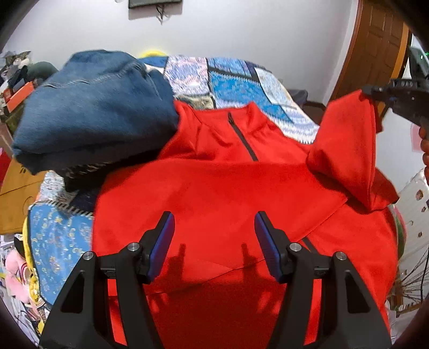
From this vantage point, how far off is the point at (136, 95)? Answer: about 17 centimetres
need distance the zipper at pixel (242, 136) to the point at (150, 221) Answer: about 21 centimetres
Say the depth of the red pullover at pixel (228, 194). Answer: about 21 centimetres
How far into the scene is the zipper at pixel (242, 136), counting from the camera? Answer: about 30 centimetres
